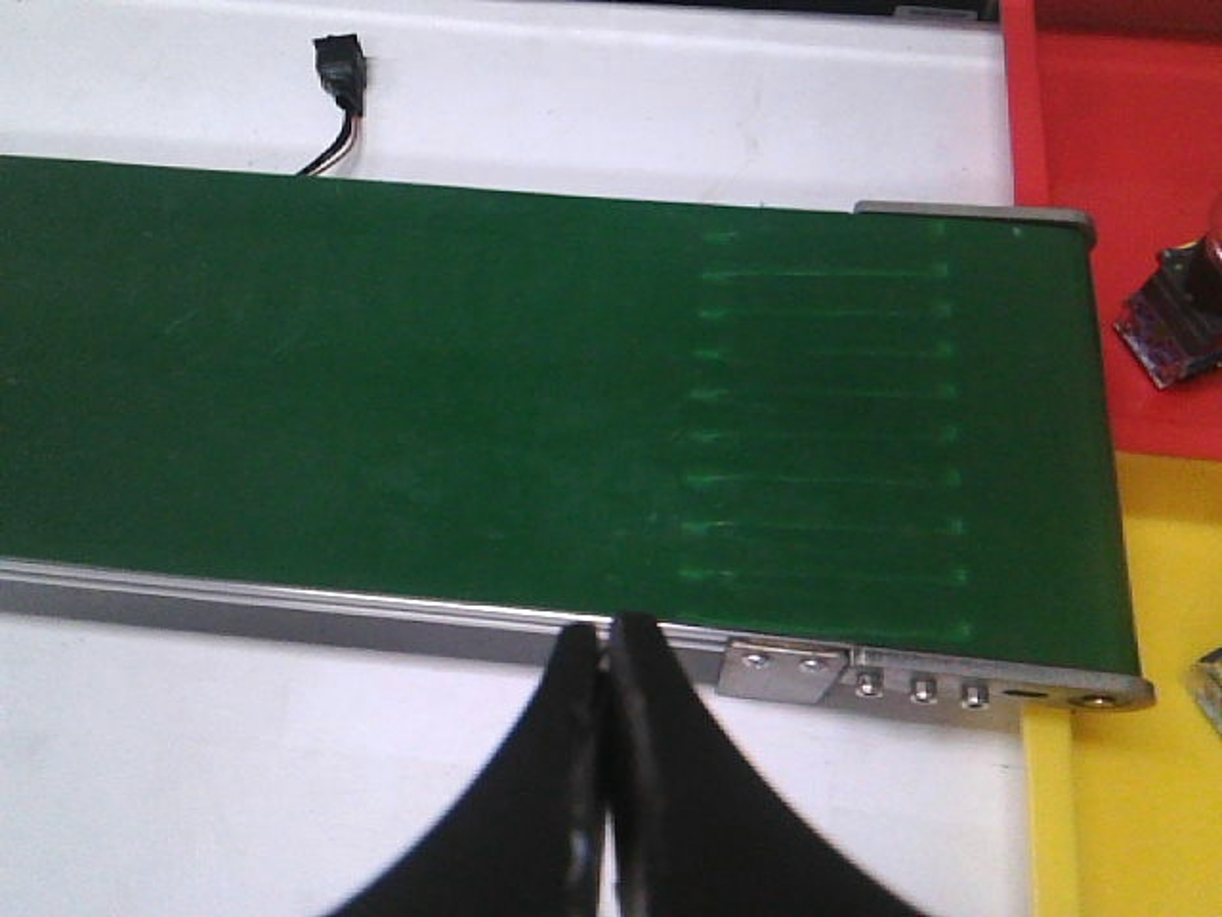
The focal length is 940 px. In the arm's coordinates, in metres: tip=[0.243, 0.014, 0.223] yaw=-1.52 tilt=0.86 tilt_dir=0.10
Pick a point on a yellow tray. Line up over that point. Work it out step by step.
Yellow tray: at (1127, 784)
Going straight down, the gripper lands at: (662, 826)
Error right in the image ≈ 0.147 m
Error up in the image ≈ 0.018 m
Image right, in the arm's axes = (cos(yaw), sin(yaw)) = (cos(-1.52), sin(-1.52)) = (0.051, -0.999)
Image up, in the arm's axes = (-sin(yaw), cos(yaw)) = (0.999, 0.051)
Move = error right * image right + error up * image up = 0.147 * (0.051, -0.999) + 0.018 * (0.999, 0.051) = (0.025, -0.146) m
Goal = tip + move = (0.243, 0.014) + (0.025, -0.146) = (0.268, -0.132) m
Length of the move = sqrt(0.025^2 + (-0.146)^2) = 0.148 m
Lined up before the move (within 0.02 m)? 0.148 >= 0.02, so no
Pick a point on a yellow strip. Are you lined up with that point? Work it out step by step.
Yellow strip: at (1045, 726)
Going straight down, the gripper lands at: (662, 826)
Error right in the image ≈ 0.116 m
Error up in the image ≈ 0.030 m
Image right, in the arm's axes = (cos(yaw), sin(yaw)) = (cos(-1.52), sin(-1.52)) = (0.051, -0.999)
Image up, in the arm's axes = (-sin(yaw), cos(yaw)) = (0.999, 0.051)
Move = error right * image right + error up * image up = 0.116 * (0.051, -0.999) + 0.030 * (0.999, 0.051) = (0.036, -0.114) m
Goal = tip + move = (0.243, 0.014) + (0.036, -0.114) = (0.279, -0.100) m
Length of the move = sqrt(0.036^2 + (-0.114)^2) = 0.120 m
Lined up (within 0.02 m)? 0.120 >= 0.02, so no
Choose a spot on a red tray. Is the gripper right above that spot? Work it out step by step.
Red tray: at (1114, 81)
Going straight down, the gripper lands at: (662, 826)
Error right in the image ≈ 0.215 m
Error up in the image ≈ 0.314 m
Image right, in the arm's axes = (cos(yaw), sin(yaw)) = (cos(-1.52), sin(-1.52)) = (0.051, -0.999)
Image up, in the arm's axes = (-sin(yaw), cos(yaw)) = (0.999, 0.051)
Move = error right * image right + error up * image up = 0.215 * (0.051, -0.999) + 0.314 * (0.999, 0.051) = (0.325, -0.199) m
Goal = tip + move = (0.243, 0.014) + (0.325, -0.199) = (0.568, -0.185) m
Length of the move = sqrt(0.325^2 + (-0.199)^2) = 0.381 m
Lined up (within 0.02 m)? 0.381 >= 0.02, so no
